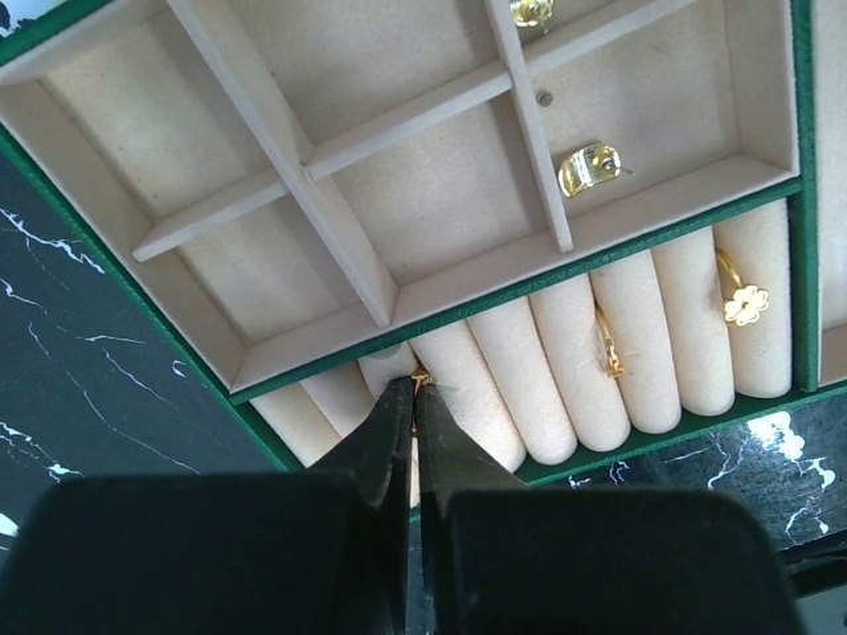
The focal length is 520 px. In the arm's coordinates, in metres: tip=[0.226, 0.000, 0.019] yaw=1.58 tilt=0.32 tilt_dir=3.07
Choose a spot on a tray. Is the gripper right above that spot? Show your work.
Tray: pixel (635, 245)
Spot straight below the gripper: (418, 363)
Gap right in the image ~ 0.047 m
Gap up in the image ~ 0.051 m
Image right, in the arm's axes = (cos(yaw), sin(yaw)) = (cos(1.58), sin(1.58)) = (-0.009, 1.000)
Image up, in the arm's axes = (-sin(yaw), cos(yaw)) = (-1.000, -0.009)
Move = gap right * image right + gap up * image up = 0.047 * (-0.009, 1.000) + 0.051 * (-1.000, -0.009) = (-0.051, 0.047) m
Target = tip + move = (0.226, 0.000) + (-0.051, 0.047) = (0.175, 0.047) m
Length of the move = sqrt((-0.051)**2 + 0.047**2) = 0.069 m
Lined up (within 0.02 m)? 0.069 >= 0.02, so no
